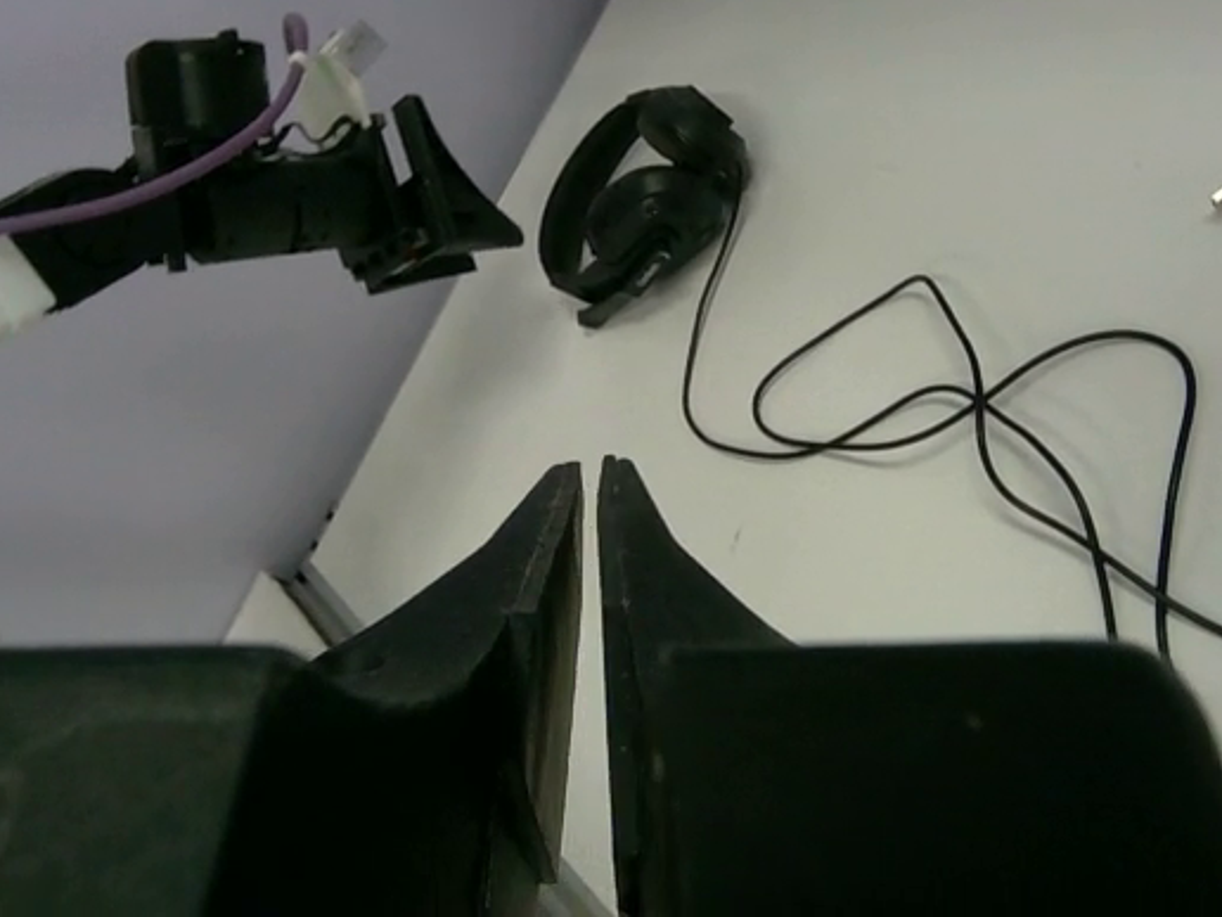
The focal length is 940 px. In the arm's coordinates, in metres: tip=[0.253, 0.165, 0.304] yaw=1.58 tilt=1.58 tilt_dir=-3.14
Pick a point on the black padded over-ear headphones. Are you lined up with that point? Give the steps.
Black padded over-ear headphones: pixel (650, 219)
Where the gripper would land if lowered straight down: (1180, 816)
Error right in the picture ~ -0.159 m
Error up in the picture ~ 0.358 m
Picture right, in the arm's axes = (cos(yaw), sin(yaw)) = (cos(1.58), sin(1.58)) = (-0.009, 1.000)
Picture up, in the arm's axes = (-sin(yaw), cos(yaw)) = (-1.000, -0.009)
Move = error right * picture right + error up * picture up = -0.159 * (-0.009, 1.000) + 0.358 * (-1.000, -0.009) = (-0.357, -0.162) m
Target = tip + move = (0.253, 0.165) + (-0.357, -0.162) = (-0.104, 0.003) m
Distance to move = sqrt((-0.357)**2 + (-0.162)**2) = 0.392 m
Lined up (within 0.02 m)? 0.392 >= 0.02, so no
